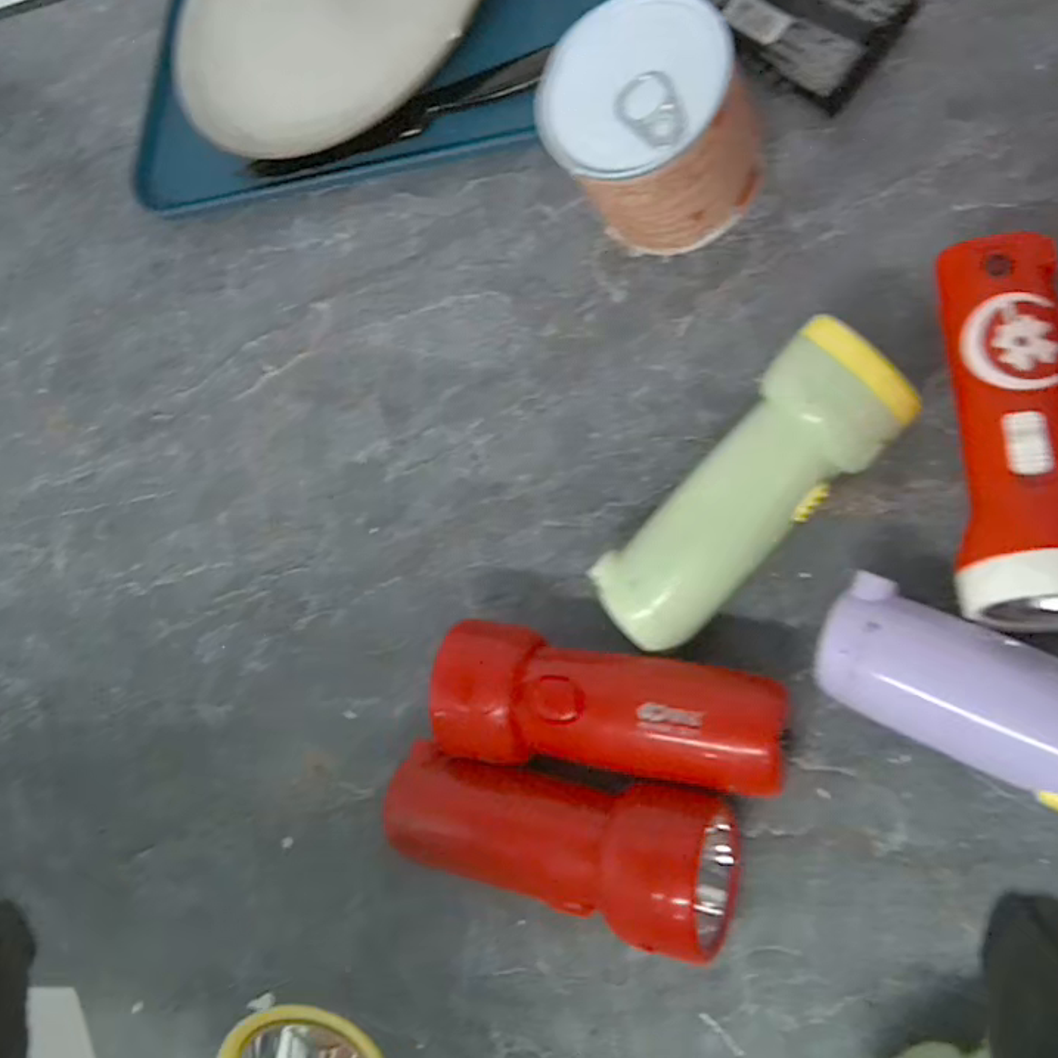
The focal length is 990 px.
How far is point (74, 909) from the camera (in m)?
0.440
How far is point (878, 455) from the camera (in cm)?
34.7
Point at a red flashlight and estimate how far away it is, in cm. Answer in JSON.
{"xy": [633, 858], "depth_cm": 30.2}
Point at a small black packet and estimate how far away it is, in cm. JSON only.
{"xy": [810, 28], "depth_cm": 39.7}
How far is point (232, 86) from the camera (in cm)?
53.5
